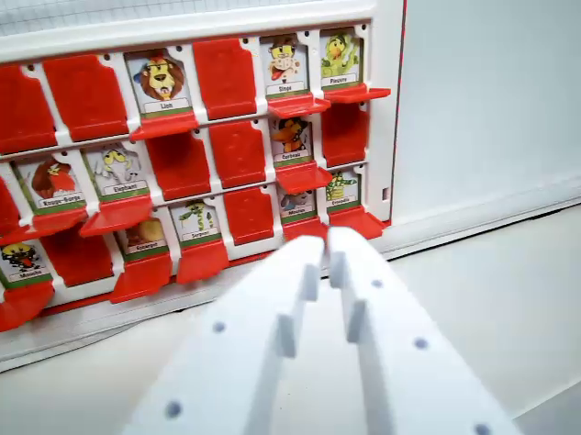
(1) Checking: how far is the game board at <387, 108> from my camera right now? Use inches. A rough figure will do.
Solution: 7
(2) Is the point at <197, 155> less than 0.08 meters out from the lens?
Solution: No
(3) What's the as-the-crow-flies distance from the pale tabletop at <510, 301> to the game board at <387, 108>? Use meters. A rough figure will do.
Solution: 0.17
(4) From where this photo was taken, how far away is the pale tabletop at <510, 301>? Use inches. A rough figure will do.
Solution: 9
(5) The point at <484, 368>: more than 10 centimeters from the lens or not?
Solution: Yes
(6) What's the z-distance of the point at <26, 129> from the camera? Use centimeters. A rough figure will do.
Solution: 14
